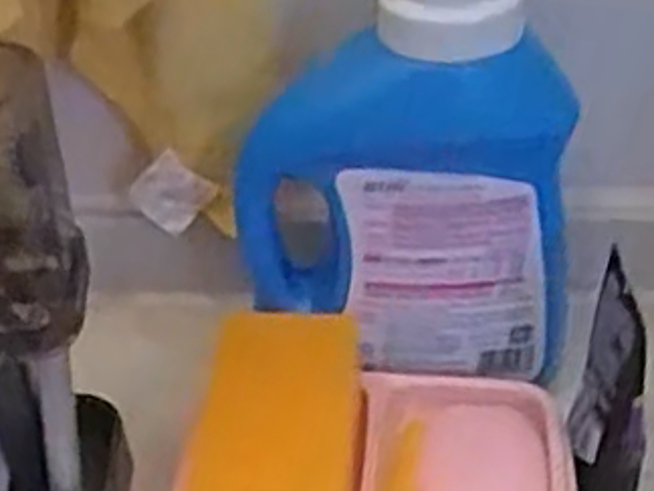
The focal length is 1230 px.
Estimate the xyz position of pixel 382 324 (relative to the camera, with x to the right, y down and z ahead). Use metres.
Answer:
(0.024, 0.035, 0.564)

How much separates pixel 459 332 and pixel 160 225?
0.529 ft

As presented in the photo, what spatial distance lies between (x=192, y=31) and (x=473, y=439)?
21.2 centimetres

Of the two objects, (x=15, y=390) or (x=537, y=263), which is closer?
(x=15, y=390)

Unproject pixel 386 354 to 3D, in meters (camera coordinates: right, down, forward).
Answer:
(0.026, 0.050, 0.571)

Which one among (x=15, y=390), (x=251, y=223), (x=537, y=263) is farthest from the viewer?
(x=251, y=223)

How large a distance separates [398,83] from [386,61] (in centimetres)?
1.0

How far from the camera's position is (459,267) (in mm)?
547

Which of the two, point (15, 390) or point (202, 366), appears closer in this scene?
point (15, 390)

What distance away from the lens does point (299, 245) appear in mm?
648

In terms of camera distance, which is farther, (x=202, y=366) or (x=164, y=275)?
(x=164, y=275)

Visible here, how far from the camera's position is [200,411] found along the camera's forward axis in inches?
23.38

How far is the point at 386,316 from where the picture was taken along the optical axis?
0.562 metres

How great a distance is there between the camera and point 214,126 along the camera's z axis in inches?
22.38

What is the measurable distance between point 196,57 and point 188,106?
2.8 centimetres

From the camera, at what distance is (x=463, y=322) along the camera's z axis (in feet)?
1.839

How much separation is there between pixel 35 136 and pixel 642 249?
33.4 centimetres

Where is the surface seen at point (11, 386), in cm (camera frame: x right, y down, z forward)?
(-12.9, 5.8, 49.2)

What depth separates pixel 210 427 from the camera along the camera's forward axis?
1.949ft

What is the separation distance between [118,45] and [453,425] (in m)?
0.224

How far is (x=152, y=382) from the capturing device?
23.65 inches

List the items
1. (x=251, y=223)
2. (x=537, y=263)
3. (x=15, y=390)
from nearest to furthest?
1. (x=15, y=390)
2. (x=537, y=263)
3. (x=251, y=223)

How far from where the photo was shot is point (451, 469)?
53.0cm
